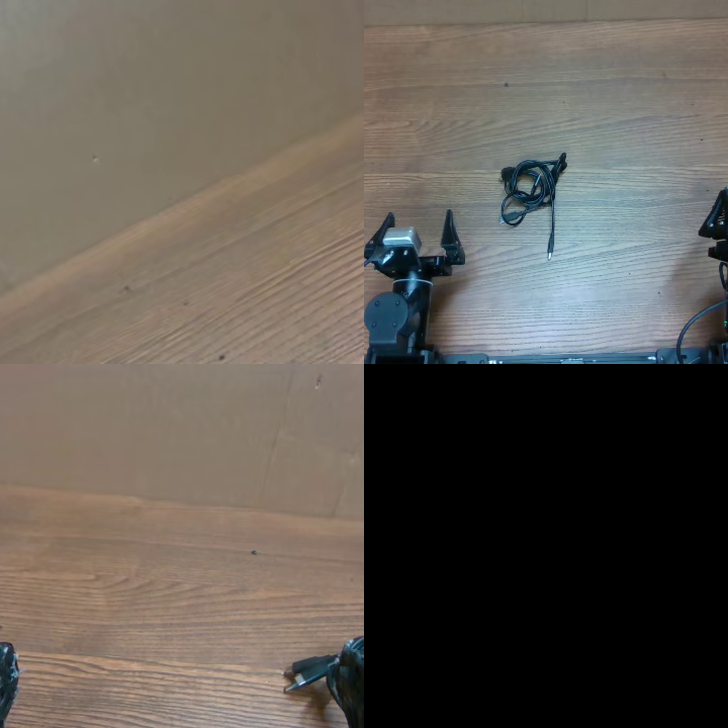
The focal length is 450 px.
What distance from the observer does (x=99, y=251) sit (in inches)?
23.97

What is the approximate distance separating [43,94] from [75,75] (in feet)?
0.159

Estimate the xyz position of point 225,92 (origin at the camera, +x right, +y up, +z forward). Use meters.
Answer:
(0.059, 0.122, 0.622)

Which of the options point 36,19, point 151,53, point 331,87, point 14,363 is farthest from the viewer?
point 331,87

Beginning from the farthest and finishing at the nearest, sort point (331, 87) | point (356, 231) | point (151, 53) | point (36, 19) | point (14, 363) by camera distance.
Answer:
point (331, 87) > point (151, 53) > point (36, 19) > point (14, 363) > point (356, 231)

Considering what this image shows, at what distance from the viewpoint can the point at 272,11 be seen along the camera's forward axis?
60.7 cm

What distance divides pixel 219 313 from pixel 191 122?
0.302m

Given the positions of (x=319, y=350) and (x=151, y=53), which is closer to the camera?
(x=319, y=350)

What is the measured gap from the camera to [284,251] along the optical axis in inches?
17.21

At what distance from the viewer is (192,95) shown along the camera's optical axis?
0.613 metres

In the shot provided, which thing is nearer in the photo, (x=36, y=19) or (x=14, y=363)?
(x=14, y=363)

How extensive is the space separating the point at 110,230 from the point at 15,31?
0.954 ft

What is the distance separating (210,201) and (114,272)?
0.160 metres

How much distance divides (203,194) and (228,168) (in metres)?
0.056

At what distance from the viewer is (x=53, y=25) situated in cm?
55.1

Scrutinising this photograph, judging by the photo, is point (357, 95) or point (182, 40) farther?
point (357, 95)

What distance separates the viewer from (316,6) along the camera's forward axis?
2.026 feet

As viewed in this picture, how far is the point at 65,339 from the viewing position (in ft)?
1.487

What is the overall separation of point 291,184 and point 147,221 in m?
0.206

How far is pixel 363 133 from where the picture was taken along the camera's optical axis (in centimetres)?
59.4

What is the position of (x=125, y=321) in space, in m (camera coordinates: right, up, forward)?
(-0.057, -0.141, 0.440)

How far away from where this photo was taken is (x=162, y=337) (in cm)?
39.7

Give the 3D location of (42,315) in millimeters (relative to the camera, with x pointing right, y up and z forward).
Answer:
(-169, -160, 520)
